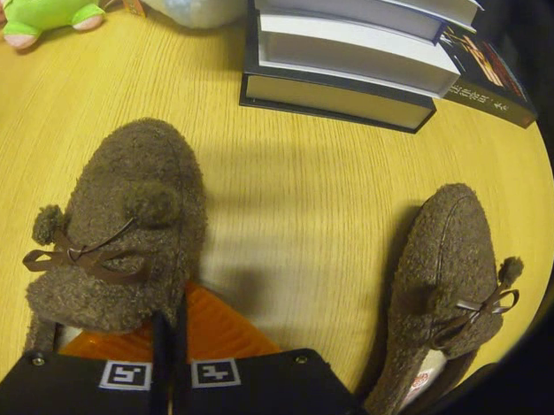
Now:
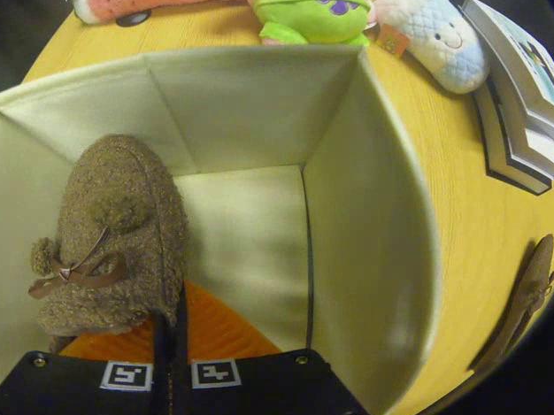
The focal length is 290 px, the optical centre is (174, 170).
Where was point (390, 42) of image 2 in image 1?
[131, 4]
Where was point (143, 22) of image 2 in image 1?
out of view
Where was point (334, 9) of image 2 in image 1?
out of view
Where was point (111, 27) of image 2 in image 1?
out of view
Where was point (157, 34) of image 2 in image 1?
out of view
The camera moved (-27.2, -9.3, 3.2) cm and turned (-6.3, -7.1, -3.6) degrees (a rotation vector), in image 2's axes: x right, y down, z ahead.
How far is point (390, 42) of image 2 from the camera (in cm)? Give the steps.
Same point in image 1: (131, 4)
Lens distortion: too large to triangulate
Estimated depth ≈ 25.0 cm
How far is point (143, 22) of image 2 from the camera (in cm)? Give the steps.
Same point in image 1: out of view, so can't triangulate
Estimated depth ≈ 37.9 cm
